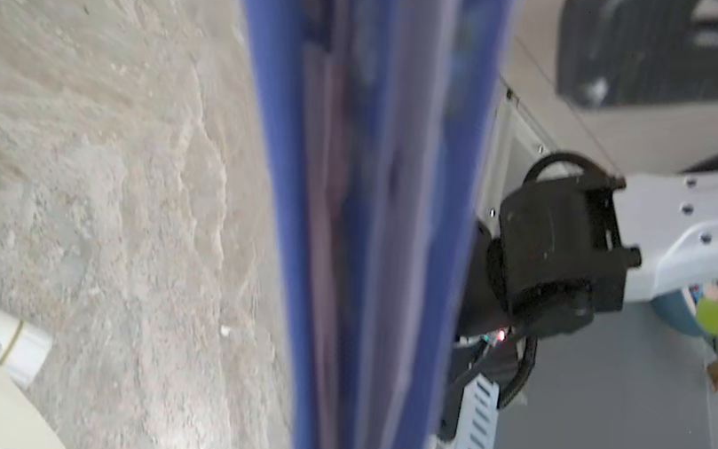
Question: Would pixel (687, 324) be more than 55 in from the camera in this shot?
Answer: No.

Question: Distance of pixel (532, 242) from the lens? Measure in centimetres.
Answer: 39.0 cm.

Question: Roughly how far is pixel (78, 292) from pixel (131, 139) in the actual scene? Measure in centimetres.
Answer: 9.4 cm.

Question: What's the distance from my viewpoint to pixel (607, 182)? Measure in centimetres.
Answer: 38.5 cm.

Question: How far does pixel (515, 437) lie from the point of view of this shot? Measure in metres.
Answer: 0.500 m.

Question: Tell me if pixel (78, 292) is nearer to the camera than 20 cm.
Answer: No.

